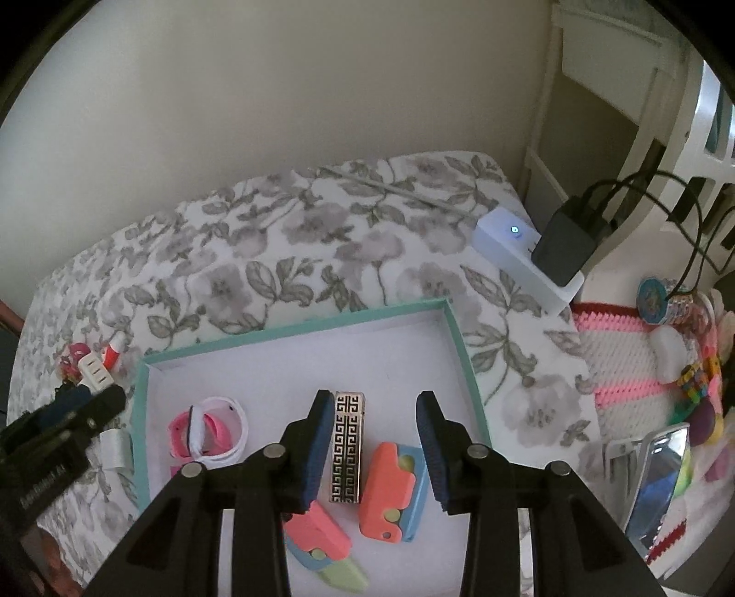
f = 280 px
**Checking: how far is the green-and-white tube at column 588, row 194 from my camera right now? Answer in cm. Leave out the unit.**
No green-and-white tube visible.

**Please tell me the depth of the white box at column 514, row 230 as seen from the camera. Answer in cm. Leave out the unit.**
23.4

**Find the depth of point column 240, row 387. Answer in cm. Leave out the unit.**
21.8

